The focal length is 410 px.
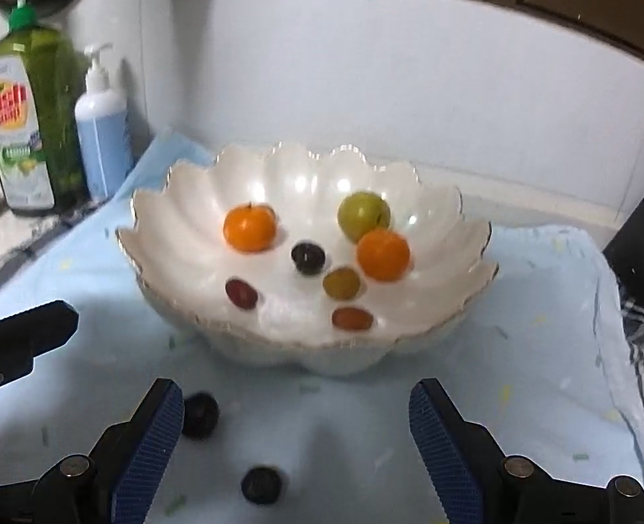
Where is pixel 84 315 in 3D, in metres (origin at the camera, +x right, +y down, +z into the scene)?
(-0.186, 0.042, 0.281)

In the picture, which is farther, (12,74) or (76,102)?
(76,102)

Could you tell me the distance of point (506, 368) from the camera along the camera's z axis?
0.279 m

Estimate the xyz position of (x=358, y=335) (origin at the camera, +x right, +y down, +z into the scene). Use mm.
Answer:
(26, 51, 284)

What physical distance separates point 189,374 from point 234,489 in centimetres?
8.8

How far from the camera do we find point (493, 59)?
357 mm

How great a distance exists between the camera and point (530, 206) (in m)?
0.430

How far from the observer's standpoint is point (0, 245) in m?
0.357

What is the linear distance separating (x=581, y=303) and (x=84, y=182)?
0.557 metres

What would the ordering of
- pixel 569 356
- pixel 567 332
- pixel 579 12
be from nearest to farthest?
pixel 569 356, pixel 567 332, pixel 579 12

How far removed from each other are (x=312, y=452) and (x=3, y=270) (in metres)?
0.331

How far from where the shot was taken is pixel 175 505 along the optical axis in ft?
0.587

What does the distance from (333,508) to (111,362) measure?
0.578 feet

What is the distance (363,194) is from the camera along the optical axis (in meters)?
0.374

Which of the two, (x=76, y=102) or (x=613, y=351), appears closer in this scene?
(x=613, y=351)

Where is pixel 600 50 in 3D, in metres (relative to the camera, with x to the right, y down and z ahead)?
(0.303, -0.228, 0.321)

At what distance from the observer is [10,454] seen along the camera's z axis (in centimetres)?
17.6

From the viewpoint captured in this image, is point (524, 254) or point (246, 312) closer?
point (246, 312)

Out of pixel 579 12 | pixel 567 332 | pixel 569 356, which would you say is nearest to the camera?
pixel 569 356

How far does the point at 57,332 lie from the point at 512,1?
51.5 cm

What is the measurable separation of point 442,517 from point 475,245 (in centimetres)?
20.2

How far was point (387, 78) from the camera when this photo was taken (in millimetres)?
388

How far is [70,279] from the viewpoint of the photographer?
313 millimetres
